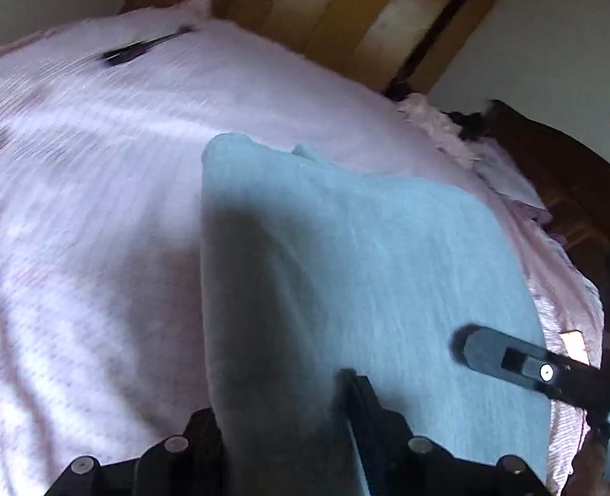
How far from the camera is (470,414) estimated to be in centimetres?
12.0

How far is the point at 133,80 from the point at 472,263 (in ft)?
1.461

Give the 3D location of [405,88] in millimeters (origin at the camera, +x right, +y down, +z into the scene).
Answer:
(814, -1326, 2317)

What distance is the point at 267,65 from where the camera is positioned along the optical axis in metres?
0.788

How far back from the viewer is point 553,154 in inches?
51.26

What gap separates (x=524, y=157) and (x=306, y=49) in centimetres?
181.6

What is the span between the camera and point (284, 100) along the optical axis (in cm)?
58.0

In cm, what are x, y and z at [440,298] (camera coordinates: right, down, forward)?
(6.6, 2.2, 14.5)

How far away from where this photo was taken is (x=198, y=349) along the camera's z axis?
0.175m

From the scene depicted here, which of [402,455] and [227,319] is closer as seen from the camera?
[402,455]

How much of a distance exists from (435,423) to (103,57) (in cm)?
60.1

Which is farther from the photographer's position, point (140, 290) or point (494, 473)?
point (140, 290)

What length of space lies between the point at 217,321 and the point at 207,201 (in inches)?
2.25

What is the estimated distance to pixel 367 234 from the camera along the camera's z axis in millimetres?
151

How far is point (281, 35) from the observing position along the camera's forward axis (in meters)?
2.209

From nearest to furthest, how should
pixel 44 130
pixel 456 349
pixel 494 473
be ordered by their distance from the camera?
pixel 494 473, pixel 456 349, pixel 44 130

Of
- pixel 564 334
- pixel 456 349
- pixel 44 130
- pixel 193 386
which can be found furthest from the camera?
pixel 564 334

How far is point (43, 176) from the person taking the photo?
188 mm

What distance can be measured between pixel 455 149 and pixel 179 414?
1483 millimetres

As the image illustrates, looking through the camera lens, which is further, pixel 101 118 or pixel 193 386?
pixel 101 118

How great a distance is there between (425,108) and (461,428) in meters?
1.697

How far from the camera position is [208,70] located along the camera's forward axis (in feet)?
1.709

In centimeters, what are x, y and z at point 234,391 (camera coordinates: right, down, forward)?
(-2.3, 4.6, 9.4)
